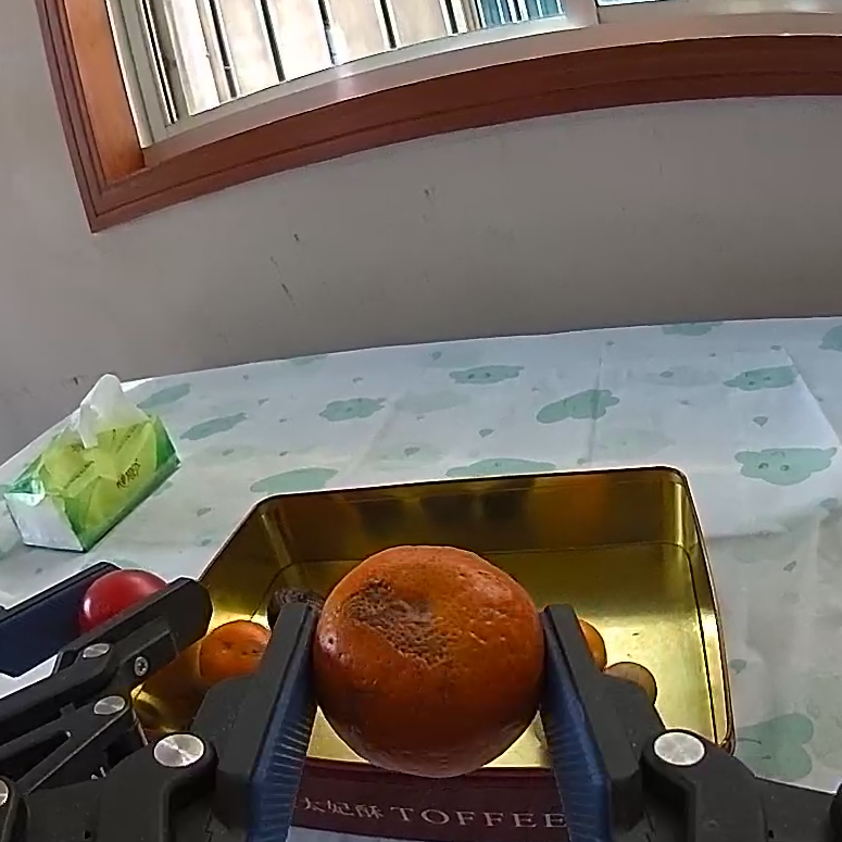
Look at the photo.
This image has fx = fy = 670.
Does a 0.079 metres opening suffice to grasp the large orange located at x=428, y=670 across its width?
Yes

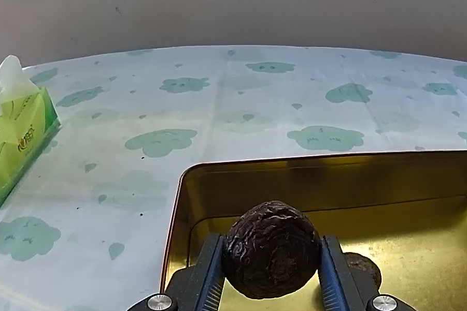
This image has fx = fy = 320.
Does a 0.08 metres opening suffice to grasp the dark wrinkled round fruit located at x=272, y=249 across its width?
Yes

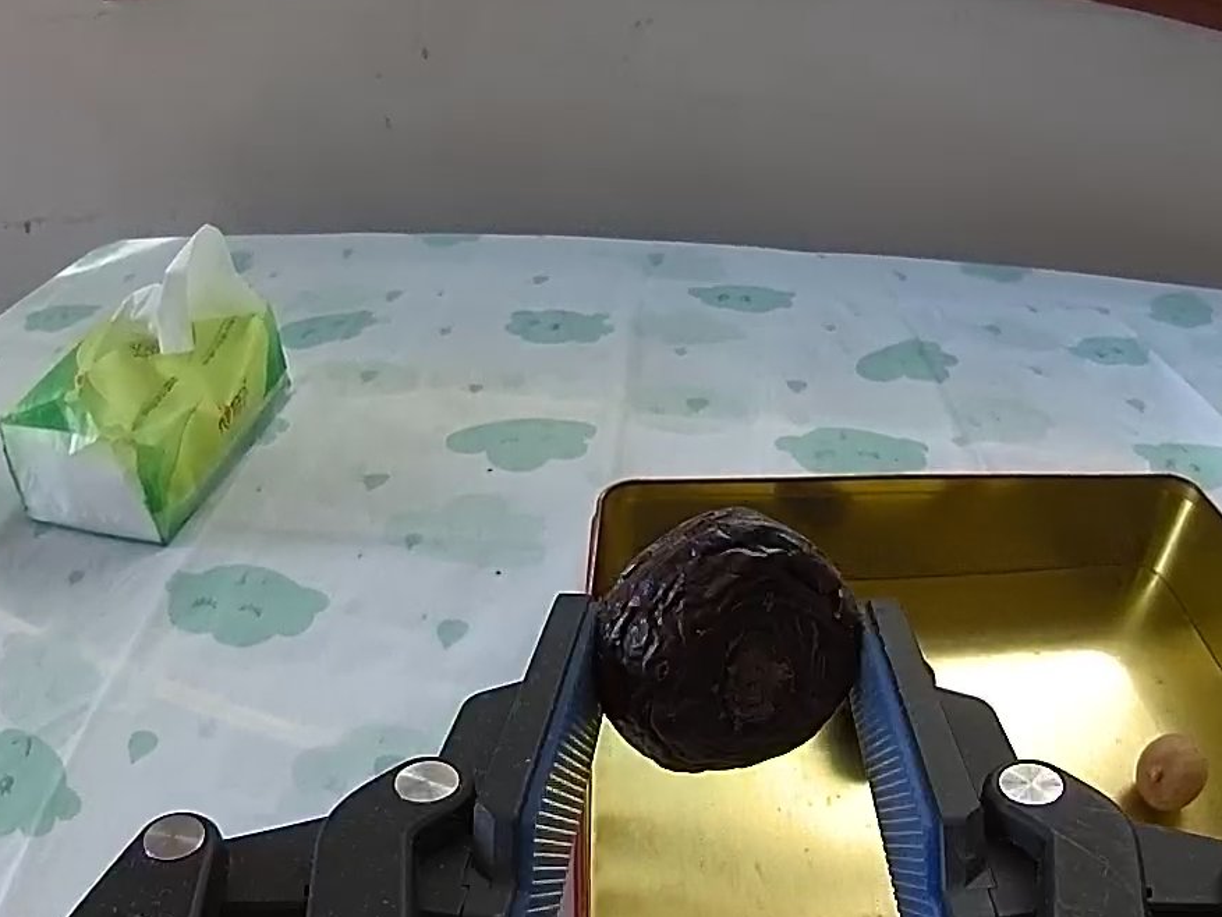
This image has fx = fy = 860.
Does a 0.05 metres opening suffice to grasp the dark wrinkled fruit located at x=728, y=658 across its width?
Yes

